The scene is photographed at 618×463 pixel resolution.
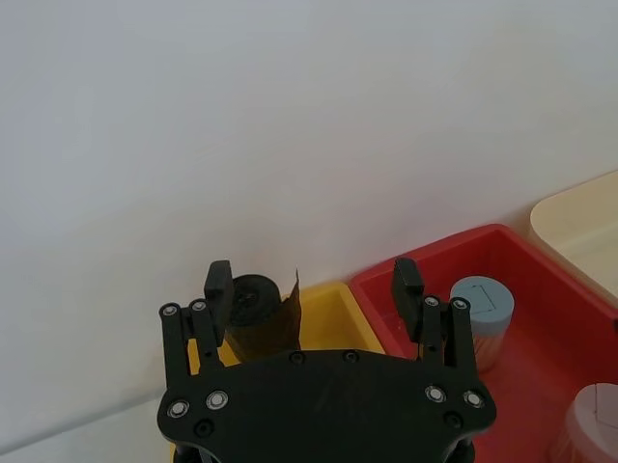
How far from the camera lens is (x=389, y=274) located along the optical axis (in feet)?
1.259

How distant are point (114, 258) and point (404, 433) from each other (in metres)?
0.245

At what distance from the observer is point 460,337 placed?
0.141 metres

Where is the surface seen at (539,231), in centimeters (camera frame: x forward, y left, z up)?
(43.2, -26.5, 0.3)

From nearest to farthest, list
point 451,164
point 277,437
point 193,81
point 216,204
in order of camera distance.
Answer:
point 277,437 → point 193,81 → point 216,204 → point 451,164

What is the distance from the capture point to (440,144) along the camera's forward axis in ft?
1.133

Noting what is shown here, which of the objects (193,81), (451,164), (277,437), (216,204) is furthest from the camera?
(451,164)

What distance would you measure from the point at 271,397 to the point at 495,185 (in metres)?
0.376

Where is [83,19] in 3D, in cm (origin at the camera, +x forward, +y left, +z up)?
(20.4, 12.2, 11.6)

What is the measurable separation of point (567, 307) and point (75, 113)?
1.421 feet

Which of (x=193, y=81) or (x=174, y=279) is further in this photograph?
(x=174, y=279)

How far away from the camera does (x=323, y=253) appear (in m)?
0.354

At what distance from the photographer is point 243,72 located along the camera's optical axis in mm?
250

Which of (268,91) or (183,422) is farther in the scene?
(268,91)

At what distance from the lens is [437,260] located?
1.318 feet

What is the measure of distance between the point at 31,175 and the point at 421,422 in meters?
0.251

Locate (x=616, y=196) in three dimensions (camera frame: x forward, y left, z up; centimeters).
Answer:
(46.4, -38.1, 4.6)

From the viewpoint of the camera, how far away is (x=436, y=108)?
0.324 metres

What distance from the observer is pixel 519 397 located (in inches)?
13.42

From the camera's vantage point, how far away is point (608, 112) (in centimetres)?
41.6

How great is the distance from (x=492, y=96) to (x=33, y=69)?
0.347m

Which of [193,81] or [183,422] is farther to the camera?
[193,81]

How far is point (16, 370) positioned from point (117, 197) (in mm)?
167
